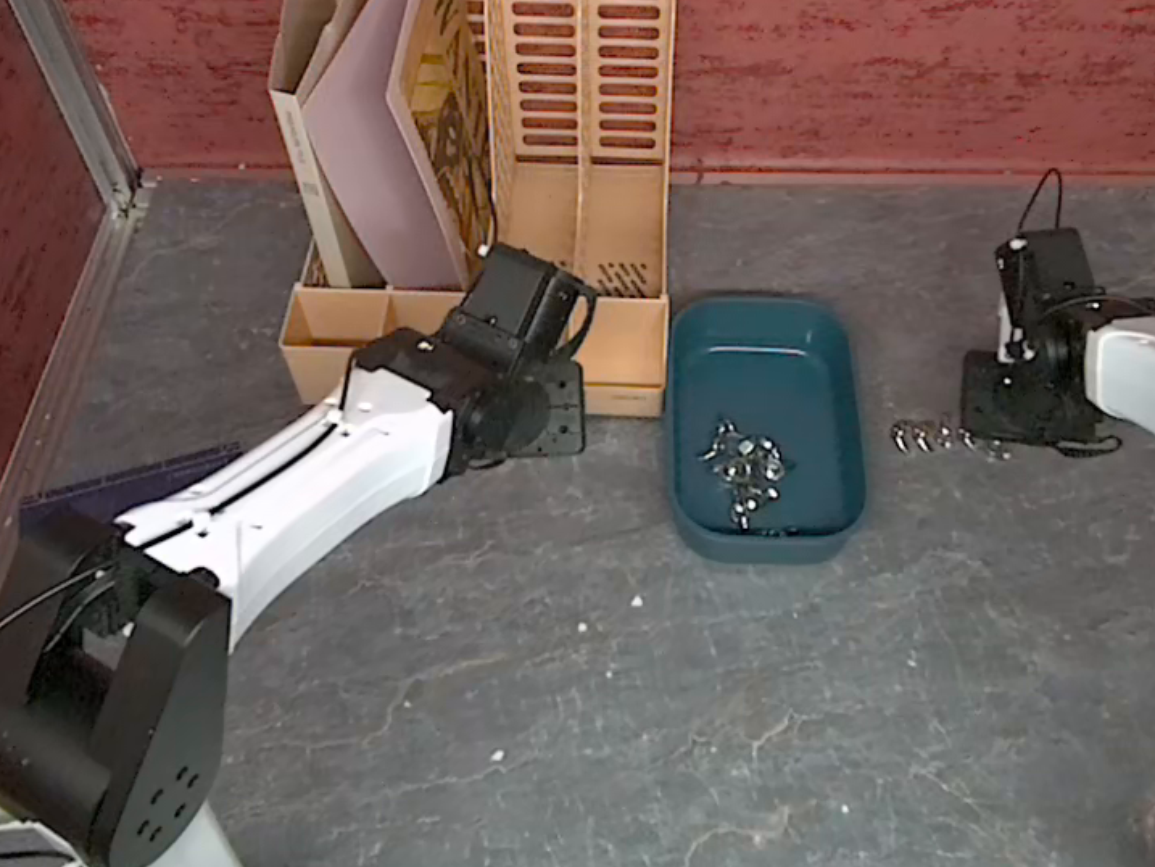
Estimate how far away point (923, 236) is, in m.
1.197
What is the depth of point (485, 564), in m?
0.959
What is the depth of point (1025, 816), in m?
0.837
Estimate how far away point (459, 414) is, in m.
0.630
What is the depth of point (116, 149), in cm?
122.3
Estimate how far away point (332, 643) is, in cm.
91.3
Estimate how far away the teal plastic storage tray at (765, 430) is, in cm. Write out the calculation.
Edge pixels: (765, 297), (765, 563)
True size ≈ 23.5 cm
Apparent size = 563 − 297 = 266 px
Focal length ≈ 1170 px
Depth = focal length × true size / apparent size = 1170 × 23.5 / 266 = 103.4 cm
